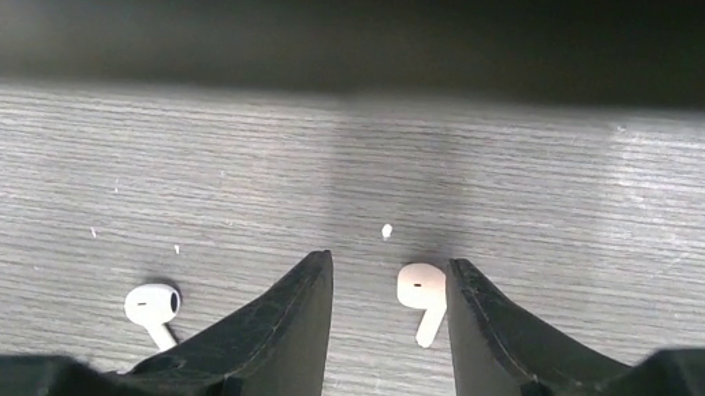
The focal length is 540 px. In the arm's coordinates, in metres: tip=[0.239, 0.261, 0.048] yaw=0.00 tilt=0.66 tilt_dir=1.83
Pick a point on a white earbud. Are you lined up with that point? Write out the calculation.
White earbud: at (421, 280)
Spot straight below the gripper: (408, 232)
Gap right in the image ≈ 0.006 m
Gap up in the image ≈ -0.013 m
Image right, in the arm's axes = (cos(yaw), sin(yaw)) = (cos(0.00), sin(0.00)) = (1.000, 0.000)
Image up, in the arm's axes = (-sin(yaw), cos(yaw)) = (0.000, 1.000)
Move = gap right * image right + gap up * image up = 0.006 * (1.000, 0.000) + (-0.013) * (0.000, 1.000) = (0.006, -0.013) m
Target = tip + move = (0.239, 0.261) + (0.006, -0.013) = (0.245, 0.248) m
Length of the move = sqrt(0.006^2 + (-0.013)^2) = 0.014 m
Lined up (within 0.02 m)? 0.014 < 0.02, so yes
